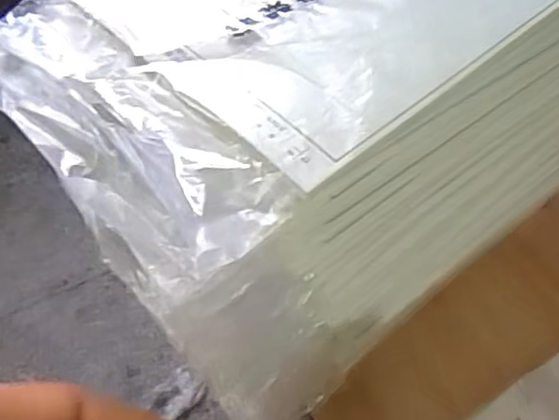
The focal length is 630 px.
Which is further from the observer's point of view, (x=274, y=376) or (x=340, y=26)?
(x=274, y=376)

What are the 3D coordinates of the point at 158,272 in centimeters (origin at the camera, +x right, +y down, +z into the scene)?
(-6.9, 3.6, 37.3)

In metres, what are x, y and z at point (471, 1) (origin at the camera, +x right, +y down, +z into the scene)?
(0.136, -0.147, 0.436)

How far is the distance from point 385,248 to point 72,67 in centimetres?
24.8

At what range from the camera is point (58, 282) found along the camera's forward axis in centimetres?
178.1

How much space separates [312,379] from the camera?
1.780ft

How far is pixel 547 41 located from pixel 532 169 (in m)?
0.216

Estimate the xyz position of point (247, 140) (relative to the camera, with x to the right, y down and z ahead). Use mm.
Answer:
(-18, -41, 370)

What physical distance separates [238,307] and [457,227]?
0.256 meters

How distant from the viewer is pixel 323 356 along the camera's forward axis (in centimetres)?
52.2

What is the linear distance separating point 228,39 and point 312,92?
0.078 metres

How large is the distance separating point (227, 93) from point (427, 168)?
14.2cm

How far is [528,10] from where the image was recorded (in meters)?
0.421

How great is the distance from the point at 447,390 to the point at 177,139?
0.412 m

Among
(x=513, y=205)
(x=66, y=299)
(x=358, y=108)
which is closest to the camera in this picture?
(x=358, y=108)

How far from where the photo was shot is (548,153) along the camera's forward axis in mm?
614

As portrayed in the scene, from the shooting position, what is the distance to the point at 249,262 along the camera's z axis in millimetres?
354

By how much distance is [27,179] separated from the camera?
2109 mm

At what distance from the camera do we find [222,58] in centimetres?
41.6

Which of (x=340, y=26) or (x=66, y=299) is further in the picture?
(x=66, y=299)

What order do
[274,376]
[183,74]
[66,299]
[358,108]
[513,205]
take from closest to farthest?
[358,108] → [183,74] → [274,376] → [513,205] → [66,299]

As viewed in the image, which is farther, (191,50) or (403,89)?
(191,50)

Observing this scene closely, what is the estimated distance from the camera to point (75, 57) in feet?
1.424
